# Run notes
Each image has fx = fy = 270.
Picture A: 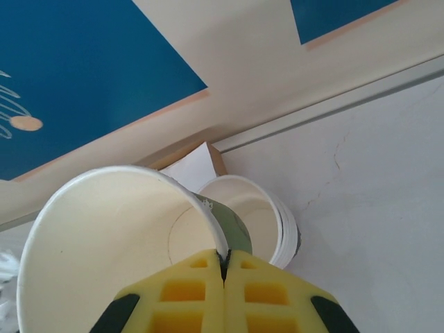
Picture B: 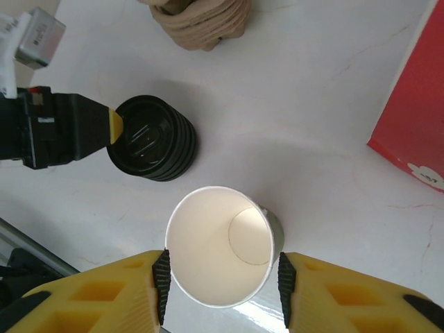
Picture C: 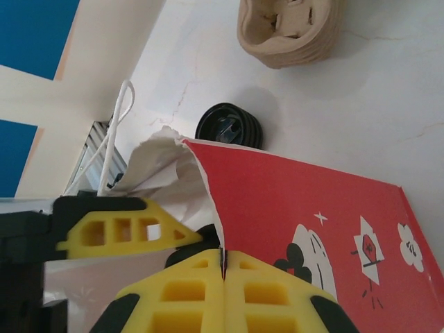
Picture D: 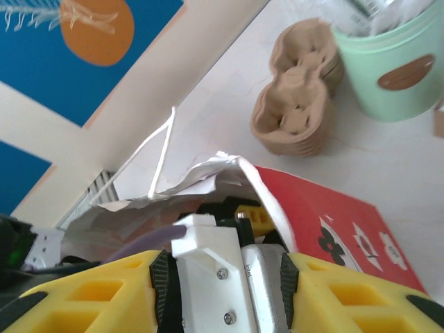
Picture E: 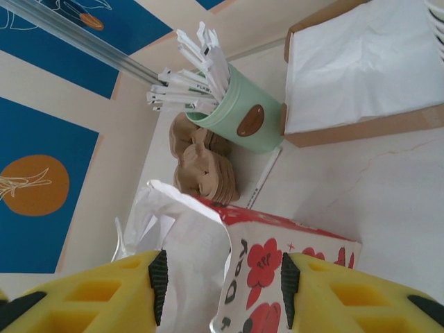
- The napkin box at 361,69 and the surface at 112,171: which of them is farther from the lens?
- The surface at 112,171
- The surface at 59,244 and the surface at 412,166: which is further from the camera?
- The surface at 59,244
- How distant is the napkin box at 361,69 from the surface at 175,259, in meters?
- 0.347 meters
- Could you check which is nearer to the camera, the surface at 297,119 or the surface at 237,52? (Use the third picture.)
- The surface at 297,119
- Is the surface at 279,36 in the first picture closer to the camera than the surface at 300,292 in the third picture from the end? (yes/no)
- No
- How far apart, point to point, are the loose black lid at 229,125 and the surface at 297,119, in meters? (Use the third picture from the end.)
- 0.092 meters
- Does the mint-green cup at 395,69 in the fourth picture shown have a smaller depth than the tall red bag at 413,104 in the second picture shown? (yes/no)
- No
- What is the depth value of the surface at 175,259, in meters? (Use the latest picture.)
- 0.311 meters
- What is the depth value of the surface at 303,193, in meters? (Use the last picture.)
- 0.427 meters
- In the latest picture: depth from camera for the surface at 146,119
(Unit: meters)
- 0.922 meters
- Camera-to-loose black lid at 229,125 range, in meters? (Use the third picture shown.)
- 0.381 meters
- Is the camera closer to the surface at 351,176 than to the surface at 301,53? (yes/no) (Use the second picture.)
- Yes
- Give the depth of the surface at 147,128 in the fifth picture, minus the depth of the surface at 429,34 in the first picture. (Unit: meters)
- 0.585 meters
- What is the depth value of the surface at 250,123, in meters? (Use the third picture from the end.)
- 0.356 meters
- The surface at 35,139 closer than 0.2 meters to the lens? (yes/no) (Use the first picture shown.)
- No
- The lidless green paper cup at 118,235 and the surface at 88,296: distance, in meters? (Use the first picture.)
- 0.030 meters
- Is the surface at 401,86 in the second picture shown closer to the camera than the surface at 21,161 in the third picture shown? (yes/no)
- Yes
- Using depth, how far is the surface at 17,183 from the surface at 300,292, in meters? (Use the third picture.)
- 0.863 meters
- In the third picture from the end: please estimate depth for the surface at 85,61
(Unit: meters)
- 0.636 meters
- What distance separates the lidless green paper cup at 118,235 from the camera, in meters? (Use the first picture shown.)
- 0.141 meters
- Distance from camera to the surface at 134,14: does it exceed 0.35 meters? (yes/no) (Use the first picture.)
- No
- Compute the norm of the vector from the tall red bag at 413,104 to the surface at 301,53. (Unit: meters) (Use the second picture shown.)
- 0.198 meters
